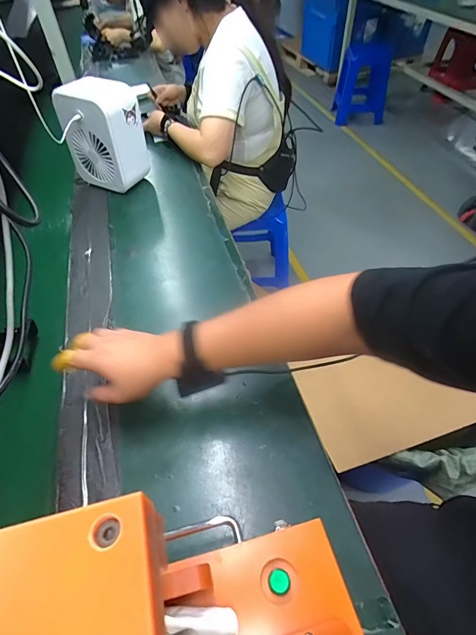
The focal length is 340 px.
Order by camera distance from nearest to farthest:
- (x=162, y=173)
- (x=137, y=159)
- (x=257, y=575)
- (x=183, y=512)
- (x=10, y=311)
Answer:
1. (x=257, y=575)
2. (x=10, y=311)
3. (x=183, y=512)
4. (x=137, y=159)
5. (x=162, y=173)

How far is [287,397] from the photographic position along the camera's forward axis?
50.3 cm

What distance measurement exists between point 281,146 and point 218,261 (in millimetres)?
710

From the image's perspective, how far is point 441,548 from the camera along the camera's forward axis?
428mm

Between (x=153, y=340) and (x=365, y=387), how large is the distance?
493mm

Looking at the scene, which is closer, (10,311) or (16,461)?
(10,311)

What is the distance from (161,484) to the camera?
0.418m

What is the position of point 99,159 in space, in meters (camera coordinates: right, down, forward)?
(-0.341, -0.387, 0.846)

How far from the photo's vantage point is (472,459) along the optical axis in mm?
719

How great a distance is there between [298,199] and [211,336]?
1.400 m

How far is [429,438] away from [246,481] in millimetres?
470

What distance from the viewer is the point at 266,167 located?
119.5 cm

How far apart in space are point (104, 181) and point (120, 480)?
745 mm

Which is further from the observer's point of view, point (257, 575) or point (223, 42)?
point (223, 42)

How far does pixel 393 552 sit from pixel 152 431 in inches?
14.13

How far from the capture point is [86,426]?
46.5cm

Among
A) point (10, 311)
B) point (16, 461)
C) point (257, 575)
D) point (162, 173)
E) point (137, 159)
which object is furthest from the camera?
point (162, 173)

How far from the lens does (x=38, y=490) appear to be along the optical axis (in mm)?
569

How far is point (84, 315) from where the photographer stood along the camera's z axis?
60.2 cm

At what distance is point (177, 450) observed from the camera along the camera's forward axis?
0.452 m

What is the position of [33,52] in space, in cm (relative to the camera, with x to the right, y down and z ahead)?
(-72.9, -94.4, 123.2)

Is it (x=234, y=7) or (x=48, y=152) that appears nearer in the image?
(x=48, y=152)

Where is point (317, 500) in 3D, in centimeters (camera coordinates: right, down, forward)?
(9.6, 22.2, 41.2)
